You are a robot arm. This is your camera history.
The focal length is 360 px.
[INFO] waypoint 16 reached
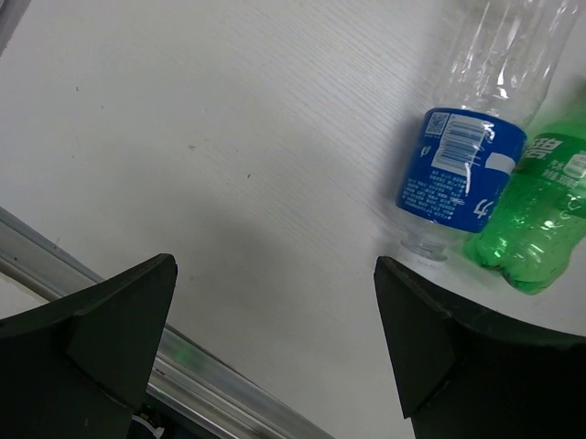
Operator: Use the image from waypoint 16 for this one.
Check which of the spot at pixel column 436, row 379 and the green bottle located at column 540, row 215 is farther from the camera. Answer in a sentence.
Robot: It would be the green bottle located at column 540, row 215.
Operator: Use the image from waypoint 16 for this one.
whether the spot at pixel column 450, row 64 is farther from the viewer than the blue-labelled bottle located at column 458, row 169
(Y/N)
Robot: Y
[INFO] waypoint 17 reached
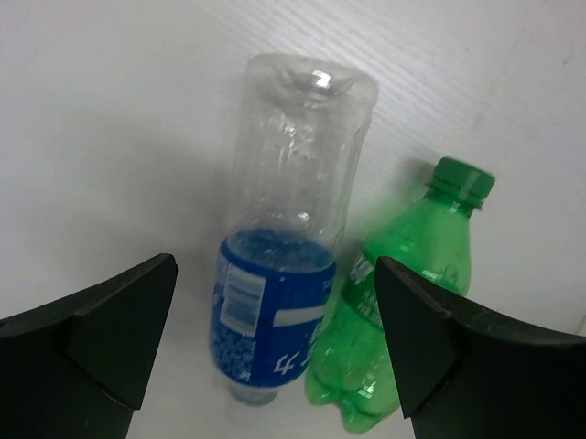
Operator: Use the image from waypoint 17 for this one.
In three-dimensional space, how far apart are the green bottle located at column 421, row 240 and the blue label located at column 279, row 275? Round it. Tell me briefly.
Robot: roughly 3 inches
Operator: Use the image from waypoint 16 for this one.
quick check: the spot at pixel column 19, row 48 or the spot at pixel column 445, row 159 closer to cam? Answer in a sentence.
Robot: The spot at pixel column 445, row 159 is nearer.
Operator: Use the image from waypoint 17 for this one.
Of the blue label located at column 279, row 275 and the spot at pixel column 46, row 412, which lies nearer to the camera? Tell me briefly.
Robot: Looks like the spot at pixel column 46, row 412.
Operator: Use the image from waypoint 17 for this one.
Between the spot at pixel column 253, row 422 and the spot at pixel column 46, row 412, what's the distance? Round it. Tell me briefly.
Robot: Around 9 inches, point to point.
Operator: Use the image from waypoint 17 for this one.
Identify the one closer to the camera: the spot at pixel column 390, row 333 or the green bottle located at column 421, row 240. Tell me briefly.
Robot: Should be the spot at pixel column 390, row 333.
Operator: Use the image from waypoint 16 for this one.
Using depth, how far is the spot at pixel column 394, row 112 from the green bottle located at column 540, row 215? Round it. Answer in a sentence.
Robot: It comes to 5 inches.
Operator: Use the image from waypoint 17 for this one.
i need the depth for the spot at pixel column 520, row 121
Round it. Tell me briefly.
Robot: 8 inches.
